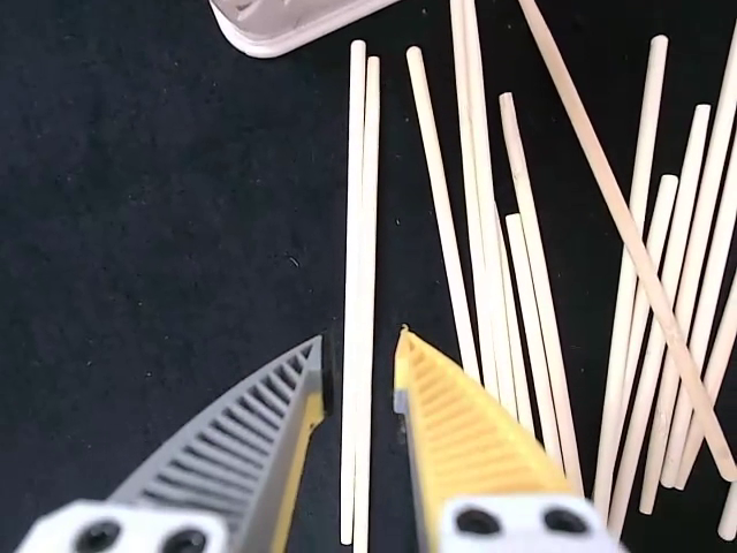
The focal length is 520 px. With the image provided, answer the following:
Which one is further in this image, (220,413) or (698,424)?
(698,424)

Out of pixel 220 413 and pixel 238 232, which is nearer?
pixel 220 413

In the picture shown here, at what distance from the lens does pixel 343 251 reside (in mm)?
202

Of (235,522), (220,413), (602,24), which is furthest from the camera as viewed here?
(602,24)

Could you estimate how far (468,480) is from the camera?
0.08 meters

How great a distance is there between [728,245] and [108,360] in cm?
24.0

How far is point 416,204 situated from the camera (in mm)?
199

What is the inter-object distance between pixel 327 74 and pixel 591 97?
9.8 centimetres

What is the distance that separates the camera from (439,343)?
20.2 cm

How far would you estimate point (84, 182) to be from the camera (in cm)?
20.6

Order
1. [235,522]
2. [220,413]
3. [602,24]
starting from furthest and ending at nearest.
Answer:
[602,24] > [220,413] > [235,522]

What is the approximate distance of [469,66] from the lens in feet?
0.64

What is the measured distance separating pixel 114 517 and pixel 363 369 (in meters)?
0.14

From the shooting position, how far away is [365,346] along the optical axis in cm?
20.3

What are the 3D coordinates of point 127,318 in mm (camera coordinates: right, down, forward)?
(-91, 19, 209)

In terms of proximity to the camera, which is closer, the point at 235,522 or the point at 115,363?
the point at 235,522

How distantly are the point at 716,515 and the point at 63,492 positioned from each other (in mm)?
258

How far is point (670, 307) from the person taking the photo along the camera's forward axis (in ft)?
0.64

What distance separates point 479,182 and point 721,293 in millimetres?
99

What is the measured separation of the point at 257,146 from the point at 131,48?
6.1 cm

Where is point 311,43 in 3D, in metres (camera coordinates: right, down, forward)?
(-0.017, -0.085, 0.198)

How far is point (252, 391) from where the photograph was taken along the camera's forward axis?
0.11 meters

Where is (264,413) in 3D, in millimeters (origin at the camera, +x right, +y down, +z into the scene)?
(-17, 27, 100)
